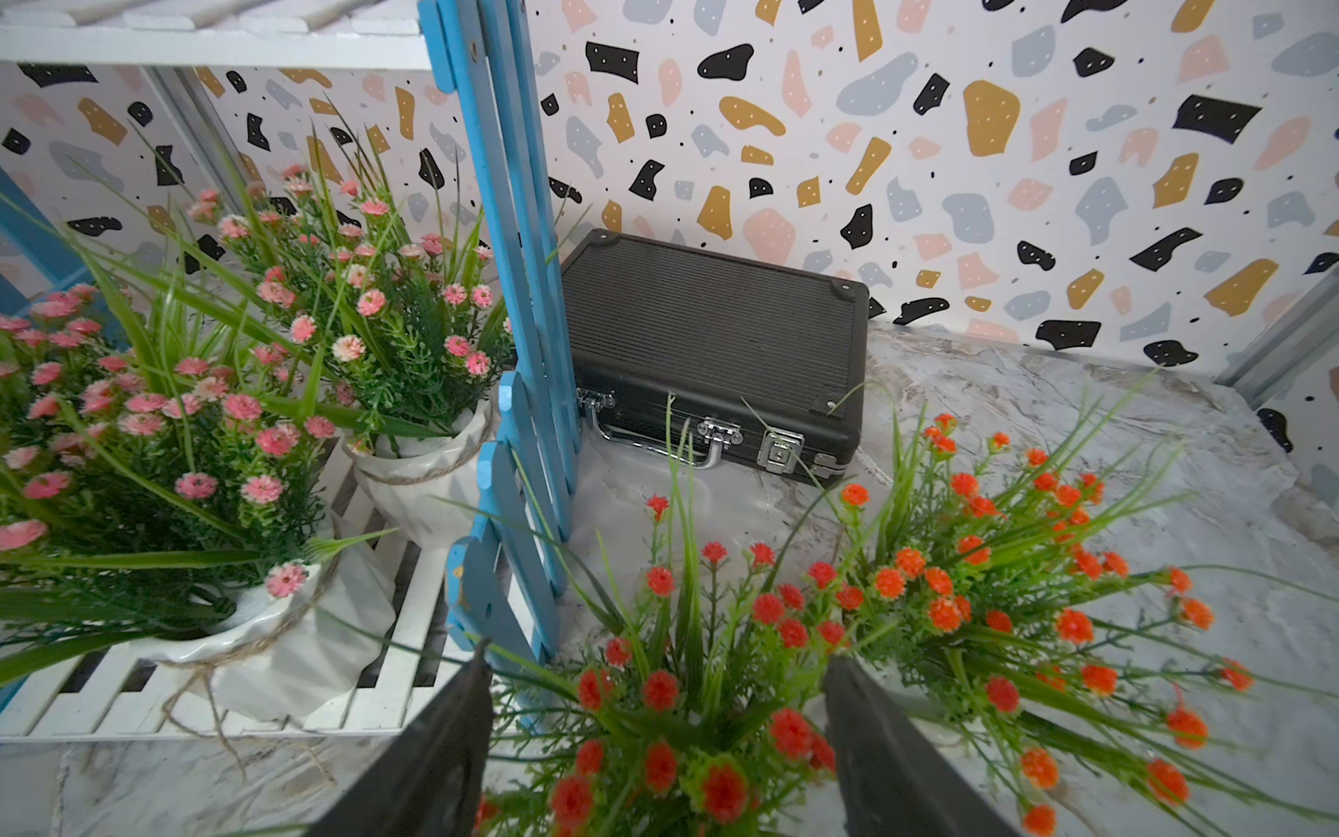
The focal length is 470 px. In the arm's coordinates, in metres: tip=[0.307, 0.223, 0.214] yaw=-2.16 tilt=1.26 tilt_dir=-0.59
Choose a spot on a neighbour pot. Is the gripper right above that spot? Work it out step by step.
Neighbour pot: at (281, 658)
Going straight down, the gripper lands at: (665, 831)
Offset right in the image ≈ -0.175 m
Offset up in the image ≈ 0.048 m
Image right, in the arm's axes = (cos(yaw), sin(yaw)) = (cos(-2.16), sin(-2.16)) = (-0.556, -0.831)
Image up, in the arm's axes = (-sin(yaw), cos(yaw)) = (0.831, -0.556)
Move = offset right * image right + offset up * image up = -0.175 * (-0.556, -0.831) + 0.048 * (0.831, -0.556) = (0.137, 0.119) m
Goal = tip + move = (0.307, 0.223) + (0.137, 0.119) = (0.444, 0.342) m
Distance to move = sqrt(0.137^2 + 0.119^2) = 0.181 m
Lined up (within 0.02 m)? 0.181 >= 0.02, so no
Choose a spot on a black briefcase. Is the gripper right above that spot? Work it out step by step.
Black briefcase: at (736, 335)
Going straight down, the gripper lands at: (665, 831)
Offset right in the image ≈ 0.061 m
Offset up in the image ≈ 0.295 m
Image right, in the arm's axes = (cos(yaw), sin(yaw)) = (cos(-2.16), sin(-2.16)) = (-0.556, -0.831)
Image up, in the arm's axes = (-sin(yaw), cos(yaw)) = (0.831, -0.556)
Move = offset right * image right + offset up * image up = 0.061 * (-0.556, -0.831) + 0.295 * (0.831, -0.556) = (0.211, -0.215) m
Goal = tip + move = (0.307, 0.223) + (0.211, -0.215) = (0.518, 0.008) m
Distance to move = sqrt(0.211^2 + (-0.215)^2) = 0.301 m
Lined up (within 0.02 m)? 0.301 >= 0.02, so no
